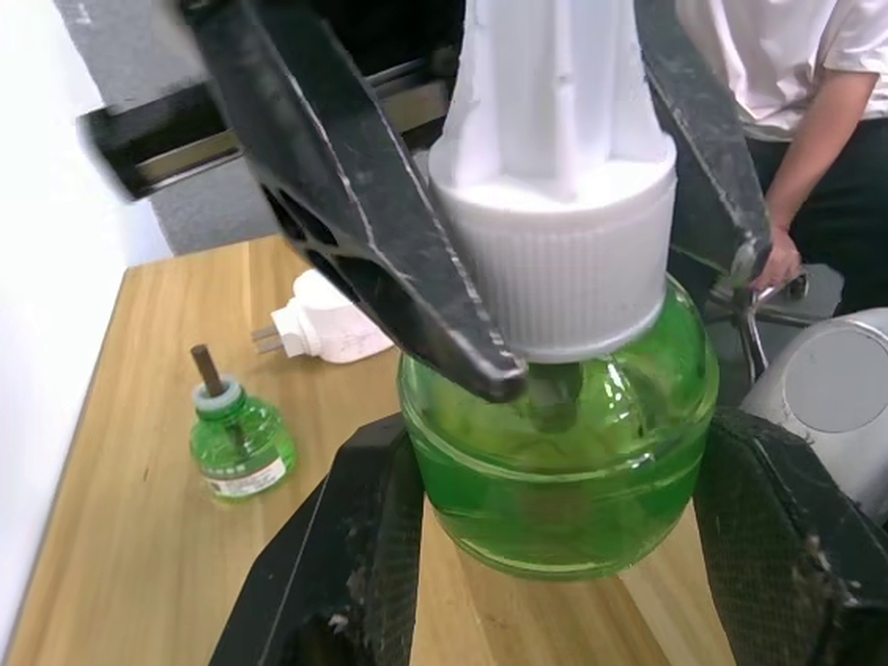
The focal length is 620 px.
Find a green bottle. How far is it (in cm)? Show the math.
Location: (240, 440)
Edges: (193, 350), (263, 490)
Span in the image = sqrt((263 - 193)^2 + (490 - 350)^2) = 157 px
Real span ≈ 7.3 cm
Depth = focal length * real span / span in the image = 620 * 7.3 / 157 = 28.8 cm
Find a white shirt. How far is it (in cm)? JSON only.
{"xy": [767, 48], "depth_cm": 88.7}
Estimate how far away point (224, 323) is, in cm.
42.5
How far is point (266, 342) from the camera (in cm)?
39.5
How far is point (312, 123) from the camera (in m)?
0.062
